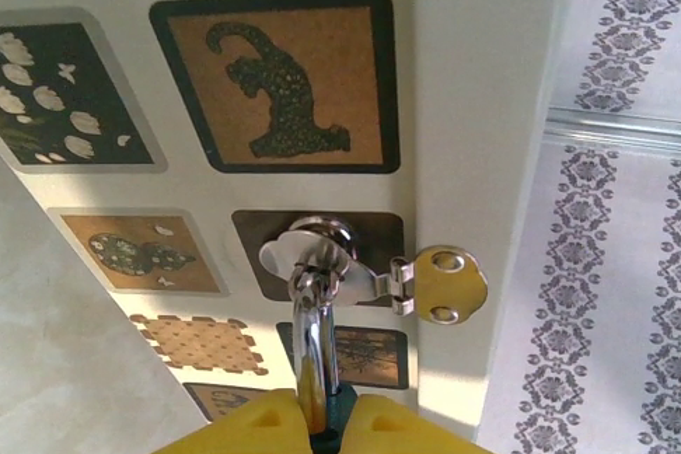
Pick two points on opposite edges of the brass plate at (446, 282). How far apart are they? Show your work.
Real span ≈ 1.1 cm
Edge pixels: (414, 285), (486, 285)
Span in the image = 486 - 414 = 72 px
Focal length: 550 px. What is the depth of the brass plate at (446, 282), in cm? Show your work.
Depth = focal length × real span / span in the image = 550 × 1.1 / 72 = 8.4 cm
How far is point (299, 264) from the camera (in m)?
0.093
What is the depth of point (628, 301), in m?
0.688
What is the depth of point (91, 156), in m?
0.082
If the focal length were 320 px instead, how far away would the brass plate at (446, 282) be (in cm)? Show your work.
Depth = focal length × real span / span in the image = 320 × 1.1 / 72 = 4.9 cm
